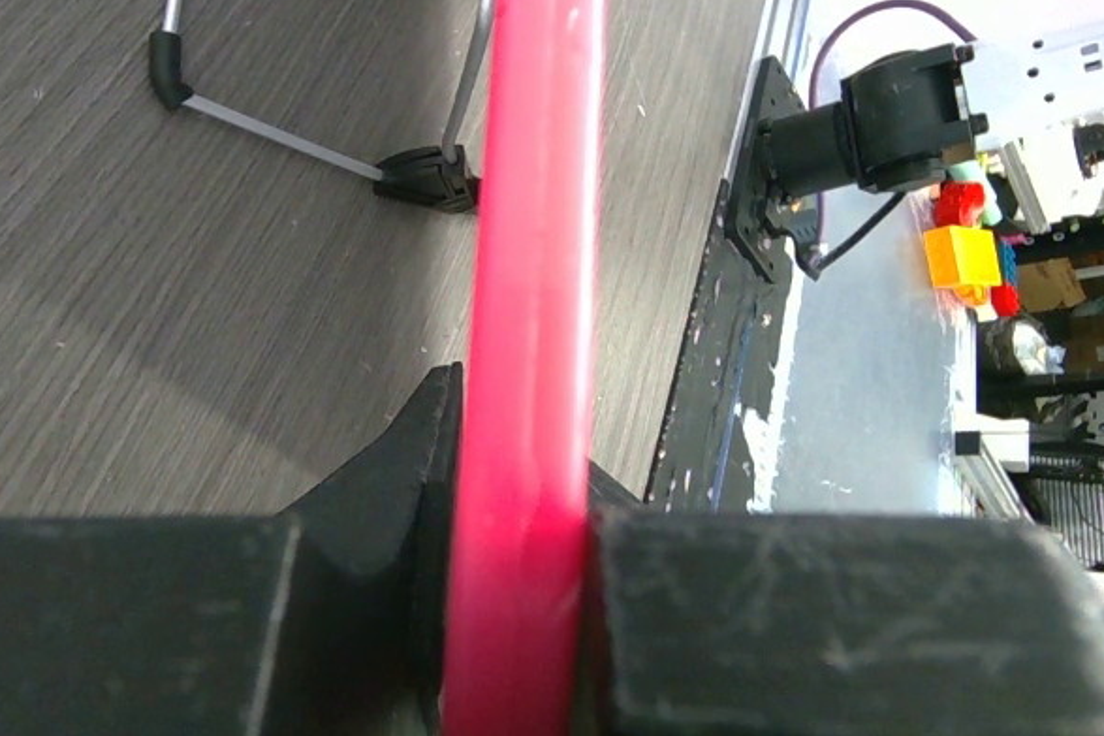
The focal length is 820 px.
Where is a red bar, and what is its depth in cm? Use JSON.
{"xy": [535, 464], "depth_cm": 6.4}
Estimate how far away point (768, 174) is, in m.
0.62
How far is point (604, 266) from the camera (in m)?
0.46
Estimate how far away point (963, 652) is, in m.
0.03
